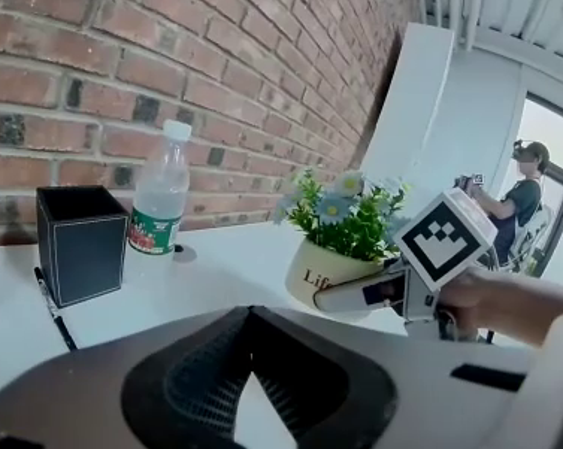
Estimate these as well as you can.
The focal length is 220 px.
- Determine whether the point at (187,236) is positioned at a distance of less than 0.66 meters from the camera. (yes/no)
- Yes.
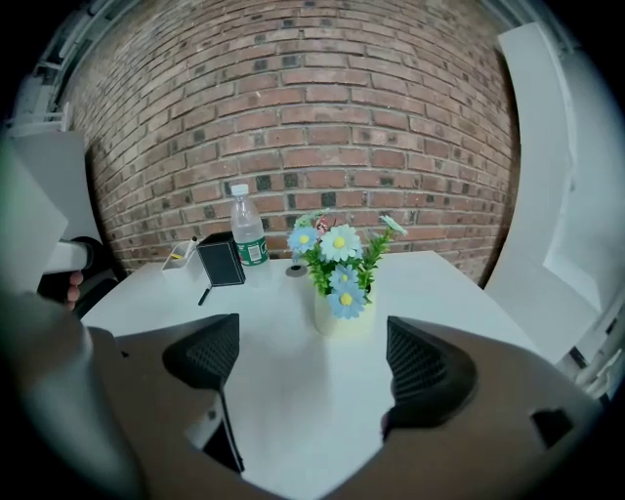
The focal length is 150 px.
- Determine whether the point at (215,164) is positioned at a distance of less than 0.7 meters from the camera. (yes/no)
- Yes.
